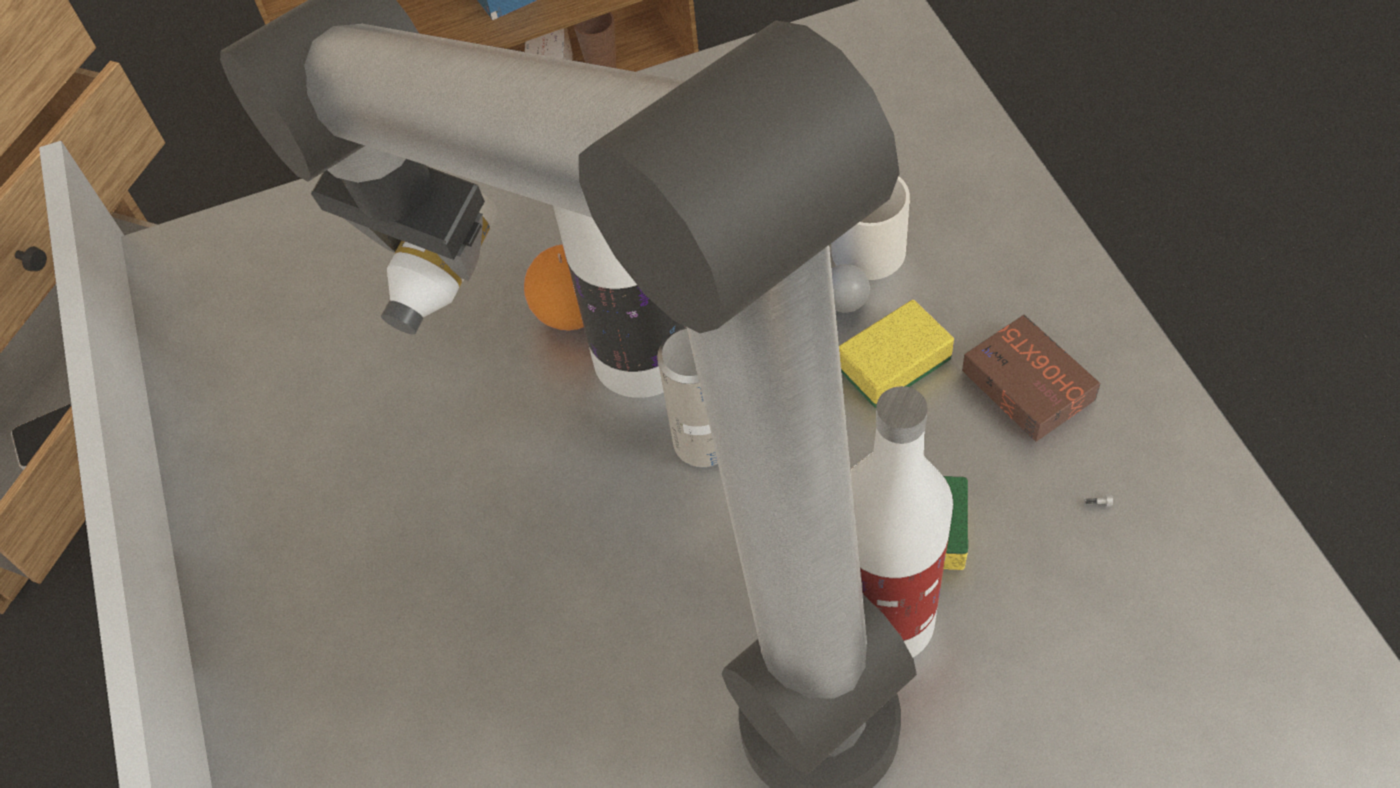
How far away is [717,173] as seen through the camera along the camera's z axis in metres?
0.51

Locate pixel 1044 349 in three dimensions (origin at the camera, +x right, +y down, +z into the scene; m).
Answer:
(0.291, -0.038, 1.148)

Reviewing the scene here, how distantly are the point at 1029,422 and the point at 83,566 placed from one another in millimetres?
1350

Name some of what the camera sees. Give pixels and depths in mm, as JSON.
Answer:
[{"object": "box", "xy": [1030, 377], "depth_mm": 1134}, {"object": "bottle", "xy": [902, 519], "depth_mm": 864}]

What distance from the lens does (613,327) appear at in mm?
1102

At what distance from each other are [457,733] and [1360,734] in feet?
2.17

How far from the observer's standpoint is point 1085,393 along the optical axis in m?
1.12

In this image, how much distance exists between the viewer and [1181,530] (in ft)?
3.53

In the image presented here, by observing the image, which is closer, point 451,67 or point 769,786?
point 451,67

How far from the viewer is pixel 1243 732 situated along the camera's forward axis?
3.225ft

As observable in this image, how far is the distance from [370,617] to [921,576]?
452 millimetres

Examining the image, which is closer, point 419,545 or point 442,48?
point 442,48

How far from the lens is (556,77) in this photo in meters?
0.62

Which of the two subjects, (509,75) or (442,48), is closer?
(509,75)

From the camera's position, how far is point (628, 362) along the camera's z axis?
1142mm

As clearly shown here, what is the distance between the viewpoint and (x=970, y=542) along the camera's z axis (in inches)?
42.68

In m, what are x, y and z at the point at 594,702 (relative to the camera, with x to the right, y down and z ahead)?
(-0.080, 0.235, 1.035)

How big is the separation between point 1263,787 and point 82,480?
2.946ft
